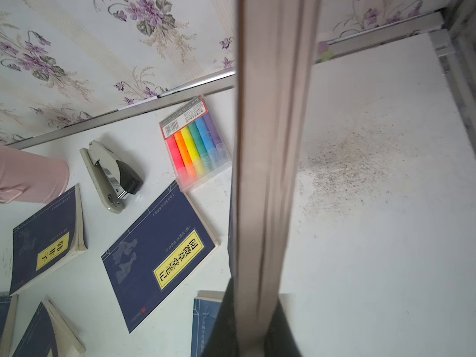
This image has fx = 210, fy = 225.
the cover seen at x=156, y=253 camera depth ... 32.7 cm
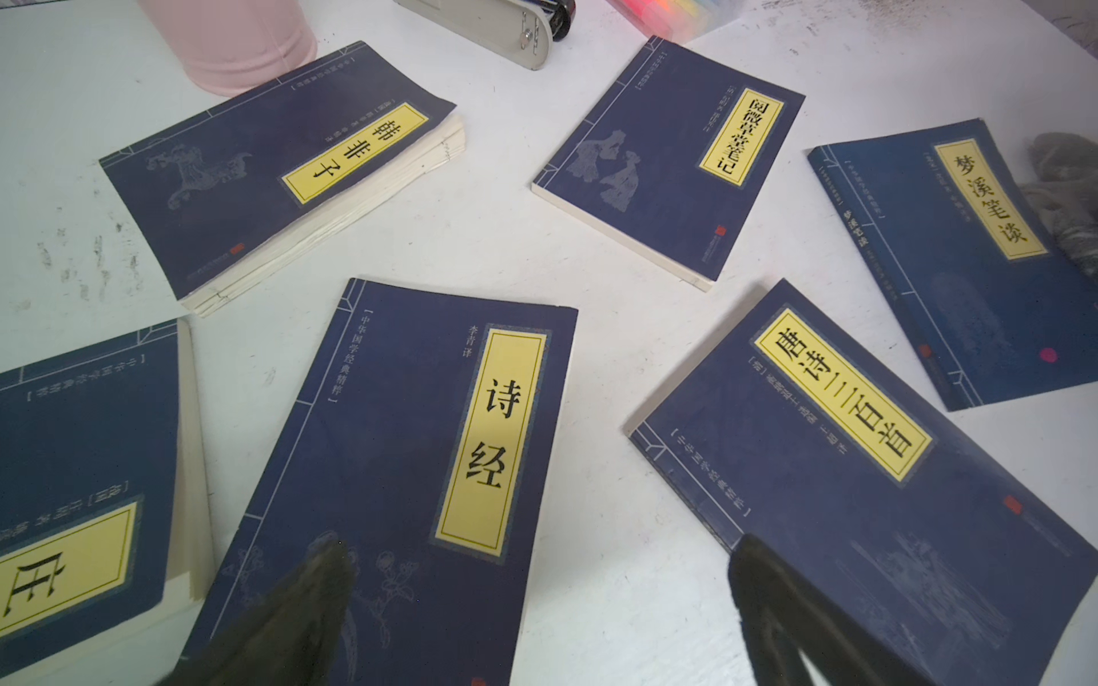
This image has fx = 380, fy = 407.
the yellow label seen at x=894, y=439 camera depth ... 21.2 cm
